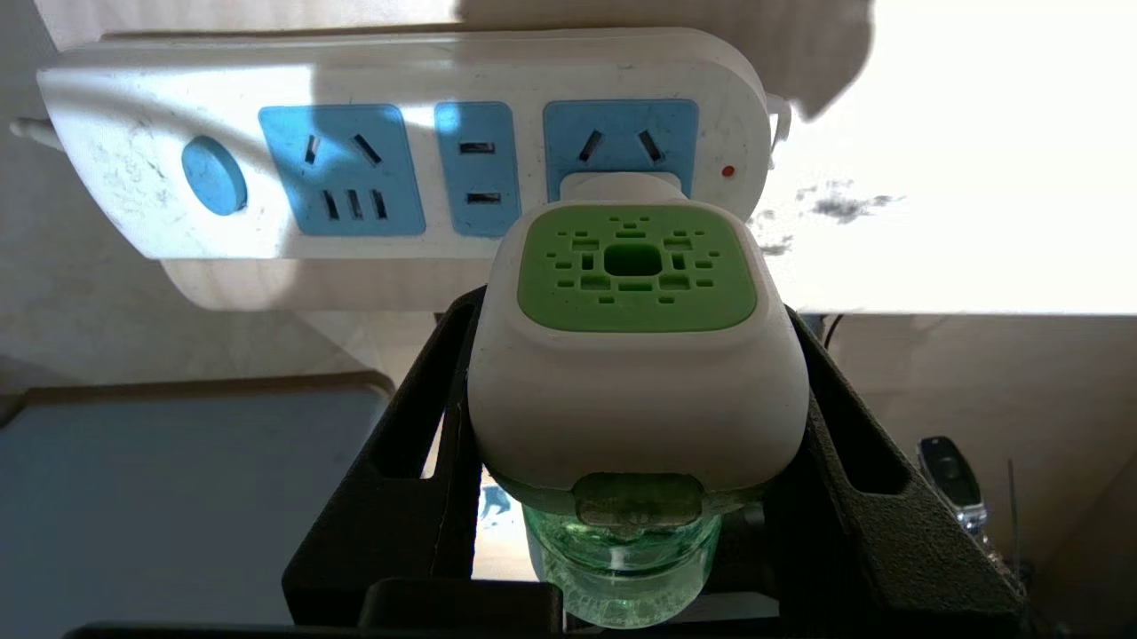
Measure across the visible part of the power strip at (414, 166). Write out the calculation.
Physical size: about 5.1 cm
Edges: (412, 35), (416, 257)
Size in the image = sqrt((416 - 412)^2 + (257 - 35)^2) = 222 px
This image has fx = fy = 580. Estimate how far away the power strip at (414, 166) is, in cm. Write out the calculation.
Depth = focal length * physical size / size in the image = 580 * 5.1 / 222 = 13.3 cm
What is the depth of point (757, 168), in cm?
13.1
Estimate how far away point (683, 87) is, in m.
0.12
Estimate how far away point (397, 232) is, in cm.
14.4
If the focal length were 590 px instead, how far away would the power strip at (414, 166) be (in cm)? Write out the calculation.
Depth = focal length * physical size / size in the image = 590 * 5.1 / 222 = 13.6 cm
